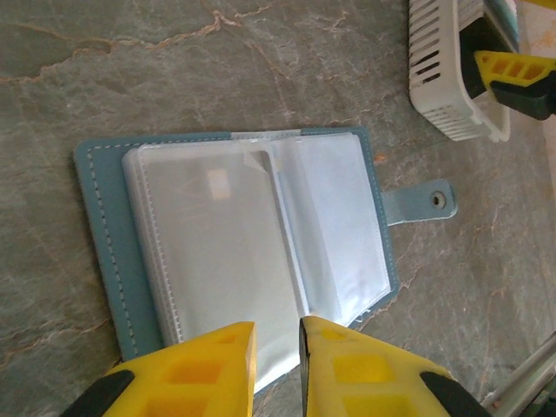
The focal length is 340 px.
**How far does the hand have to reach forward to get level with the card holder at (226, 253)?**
3.4 cm

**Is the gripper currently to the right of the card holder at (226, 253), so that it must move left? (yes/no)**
yes

